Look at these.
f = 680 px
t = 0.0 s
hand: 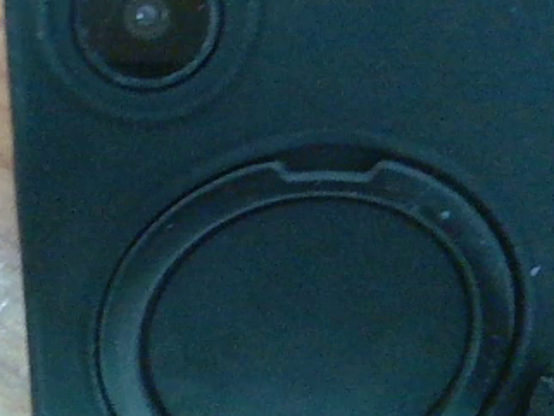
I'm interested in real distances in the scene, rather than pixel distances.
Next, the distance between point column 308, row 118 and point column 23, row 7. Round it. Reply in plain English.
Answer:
It comes to 0.03 m.
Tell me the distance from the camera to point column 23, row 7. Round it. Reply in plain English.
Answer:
It's 0.07 m away.
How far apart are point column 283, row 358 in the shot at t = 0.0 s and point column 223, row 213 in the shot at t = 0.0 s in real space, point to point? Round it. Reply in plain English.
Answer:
It comes to 0.02 m.
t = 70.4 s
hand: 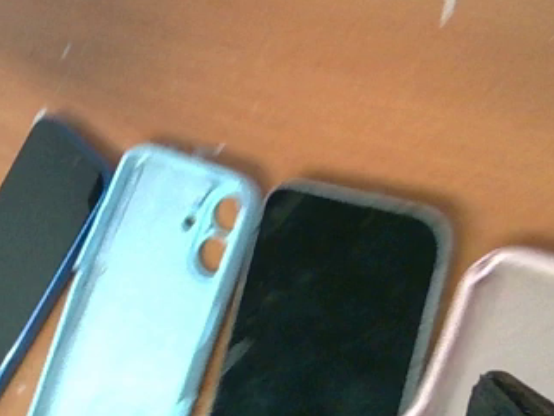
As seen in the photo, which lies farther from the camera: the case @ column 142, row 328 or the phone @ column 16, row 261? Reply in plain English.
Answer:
My answer is the phone.
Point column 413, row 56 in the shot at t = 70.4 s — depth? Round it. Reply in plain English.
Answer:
Roughly 0.25 m.
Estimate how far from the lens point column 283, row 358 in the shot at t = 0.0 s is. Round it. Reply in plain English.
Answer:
Approximately 0.09 m.
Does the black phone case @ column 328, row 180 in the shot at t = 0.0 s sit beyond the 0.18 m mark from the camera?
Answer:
no
